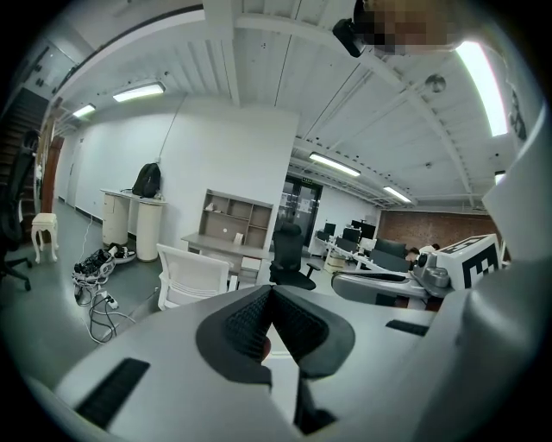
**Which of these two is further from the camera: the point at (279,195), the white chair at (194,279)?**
the point at (279,195)

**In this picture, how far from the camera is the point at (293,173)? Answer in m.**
4.010 m

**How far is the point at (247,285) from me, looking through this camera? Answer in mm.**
1414 mm

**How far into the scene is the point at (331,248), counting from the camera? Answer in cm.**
353.3 cm

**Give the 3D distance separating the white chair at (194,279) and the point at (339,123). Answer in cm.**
271.1 cm

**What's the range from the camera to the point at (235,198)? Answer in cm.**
162.7 cm

